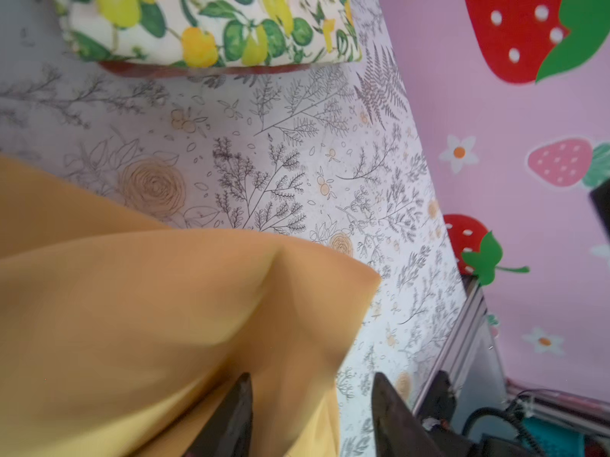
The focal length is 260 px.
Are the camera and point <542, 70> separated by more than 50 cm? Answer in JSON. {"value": false}
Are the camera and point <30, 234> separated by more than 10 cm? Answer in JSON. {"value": true}
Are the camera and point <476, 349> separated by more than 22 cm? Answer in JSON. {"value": true}
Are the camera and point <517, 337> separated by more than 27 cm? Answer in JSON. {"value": true}
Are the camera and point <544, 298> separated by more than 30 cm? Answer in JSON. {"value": true}
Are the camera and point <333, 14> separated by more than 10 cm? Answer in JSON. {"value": true}
